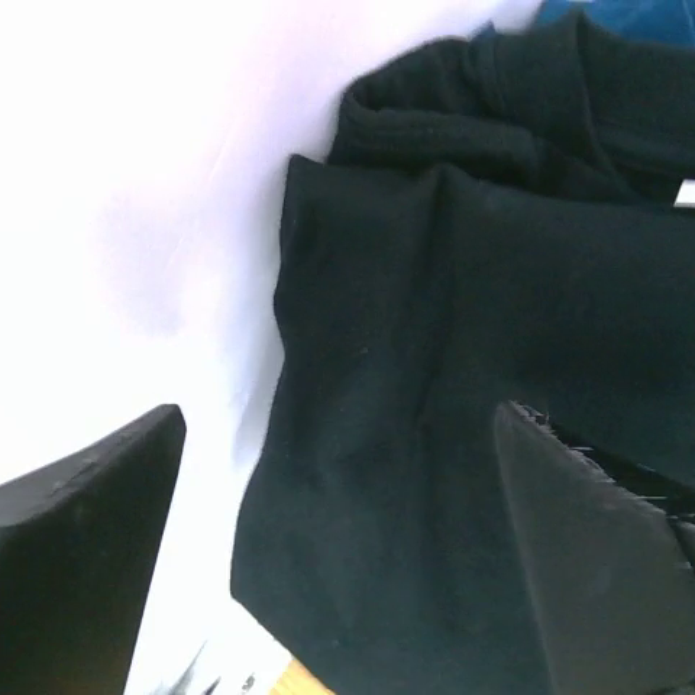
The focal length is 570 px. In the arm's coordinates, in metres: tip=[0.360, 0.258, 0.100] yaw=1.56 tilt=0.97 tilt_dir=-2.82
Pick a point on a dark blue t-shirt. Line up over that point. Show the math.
Dark blue t-shirt: pixel (645, 22)
Where the gripper would land: (394, 398)
Error right in the picture ≈ 0.078 m
Error up in the picture ≈ 0.120 m
Picture right, in the arm's axes = (cos(yaw), sin(yaw)) = (cos(1.56), sin(1.56)) = (0.011, 1.000)
Picture up, in the arm's axes = (-sin(yaw), cos(yaw)) = (-1.000, 0.011)
Move = error right * picture right + error up * picture up = 0.078 * (0.011, 1.000) + 0.120 * (-1.000, 0.011) = (-0.119, 0.079) m
Goal = tip + move = (0.360, 0.258) + (-0.119, 0.079) = (0.241, 0.337) m
Length of the move = sqrt((-0.119)^2 + 0.079^2) = 0.143 m
Lined up before the move (within 0.02 m)? 0.143 >= 0.02, so no
